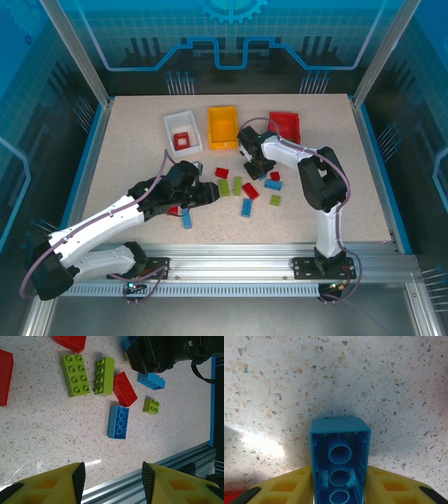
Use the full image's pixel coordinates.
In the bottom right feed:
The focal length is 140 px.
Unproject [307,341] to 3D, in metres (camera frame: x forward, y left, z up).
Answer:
(0.074, 0.016, 0.044)

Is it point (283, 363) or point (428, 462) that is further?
point (428, 462)

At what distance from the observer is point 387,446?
10.6cm

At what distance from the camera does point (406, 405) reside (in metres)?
0.097

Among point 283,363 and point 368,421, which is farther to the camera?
point 368,421

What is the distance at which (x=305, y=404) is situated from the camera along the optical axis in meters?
0.086

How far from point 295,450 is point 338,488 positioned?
3.8cm

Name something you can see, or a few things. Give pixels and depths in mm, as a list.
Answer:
- worktop [381,378]: 88 mm

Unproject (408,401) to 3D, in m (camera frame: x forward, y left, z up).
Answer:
(0.096, -0.051, 0.014)

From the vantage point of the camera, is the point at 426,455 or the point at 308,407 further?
the point at 426,455

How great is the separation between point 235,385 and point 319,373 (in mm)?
48

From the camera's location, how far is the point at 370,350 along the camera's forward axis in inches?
3.19

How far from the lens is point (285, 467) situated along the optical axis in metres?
0.099

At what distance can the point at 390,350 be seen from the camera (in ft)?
0.271

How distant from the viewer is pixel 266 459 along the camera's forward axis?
9.4cm

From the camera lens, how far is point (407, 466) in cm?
11.7

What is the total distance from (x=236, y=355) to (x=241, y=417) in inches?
1.35
